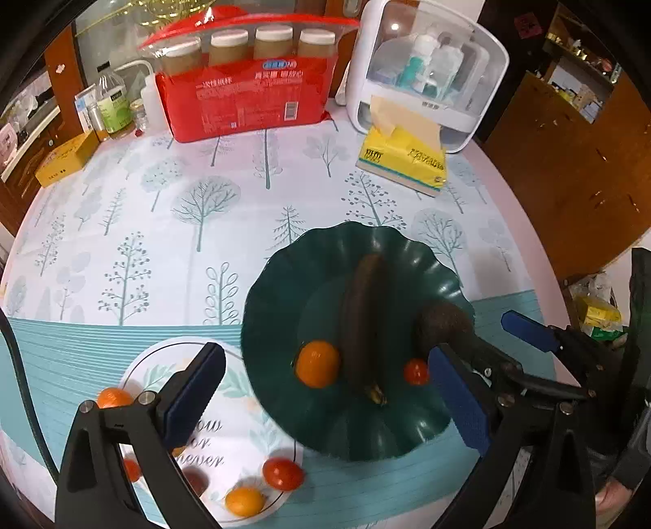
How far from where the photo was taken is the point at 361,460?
16.7cm

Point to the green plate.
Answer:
(407, 431)

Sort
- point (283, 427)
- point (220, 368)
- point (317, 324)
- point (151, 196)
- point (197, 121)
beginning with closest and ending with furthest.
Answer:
point (220, 368)
point (283, 427)
point (317, 324)
point (151, 196)
point (197, 121)

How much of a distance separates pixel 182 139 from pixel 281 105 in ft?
0.59

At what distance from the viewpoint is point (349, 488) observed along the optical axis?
17.2cm

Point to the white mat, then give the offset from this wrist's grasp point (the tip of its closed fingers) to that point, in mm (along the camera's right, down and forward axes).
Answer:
[240, 431], offset (-76, 107, 56)

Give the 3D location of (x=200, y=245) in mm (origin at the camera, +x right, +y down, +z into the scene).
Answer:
(-143, -34, 264)

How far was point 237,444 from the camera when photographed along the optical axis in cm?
18.0

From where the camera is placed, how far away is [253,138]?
1.196ft

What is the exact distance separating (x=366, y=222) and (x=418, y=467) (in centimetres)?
29.2

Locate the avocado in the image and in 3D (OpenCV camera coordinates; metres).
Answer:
(439,326), at (0.101, 0.044, 0.200)

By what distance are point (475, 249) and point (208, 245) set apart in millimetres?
359

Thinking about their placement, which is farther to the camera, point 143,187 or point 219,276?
point 143,187

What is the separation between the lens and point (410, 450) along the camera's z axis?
0.17 meters

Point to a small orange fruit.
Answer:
(244, 501)

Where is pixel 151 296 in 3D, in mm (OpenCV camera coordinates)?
(-191, 22, 228)

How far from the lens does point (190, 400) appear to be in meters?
0.07

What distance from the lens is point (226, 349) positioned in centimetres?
21.9

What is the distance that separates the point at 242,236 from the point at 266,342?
13.1cm

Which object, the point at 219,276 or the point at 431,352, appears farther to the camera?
the point at 219,276

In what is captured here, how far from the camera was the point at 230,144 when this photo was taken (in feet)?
1.16

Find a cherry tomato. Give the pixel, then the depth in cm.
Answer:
(416, 371), 20.7 cm

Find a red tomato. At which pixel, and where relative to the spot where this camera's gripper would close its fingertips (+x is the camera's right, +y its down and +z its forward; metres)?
(282, 473), offset (-0.033, 0.125, 0.024)
